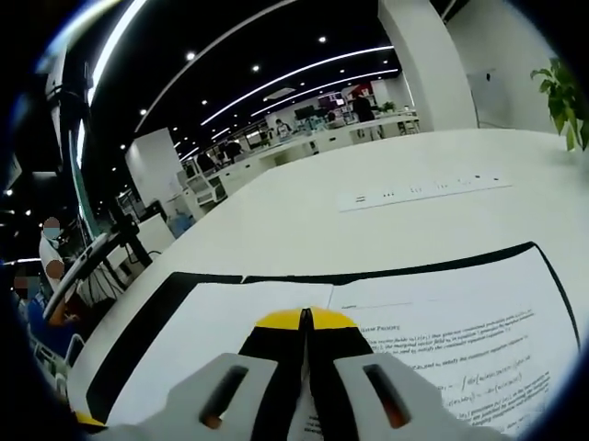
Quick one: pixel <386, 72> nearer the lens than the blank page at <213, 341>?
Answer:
No.
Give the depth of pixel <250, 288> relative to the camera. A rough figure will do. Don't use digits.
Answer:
Eighteen centimetres.
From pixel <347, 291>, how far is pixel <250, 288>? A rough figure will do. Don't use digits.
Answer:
Ten centimetres.
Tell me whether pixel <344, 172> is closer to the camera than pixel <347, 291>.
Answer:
No.
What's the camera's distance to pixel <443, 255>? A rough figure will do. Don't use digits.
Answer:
Thirteen centimetres.
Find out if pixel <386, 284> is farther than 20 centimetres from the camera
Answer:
No.
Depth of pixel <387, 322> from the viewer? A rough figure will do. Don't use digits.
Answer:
Ten centimetres.
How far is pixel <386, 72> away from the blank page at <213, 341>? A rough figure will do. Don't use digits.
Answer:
Seven hundred six centimetres.
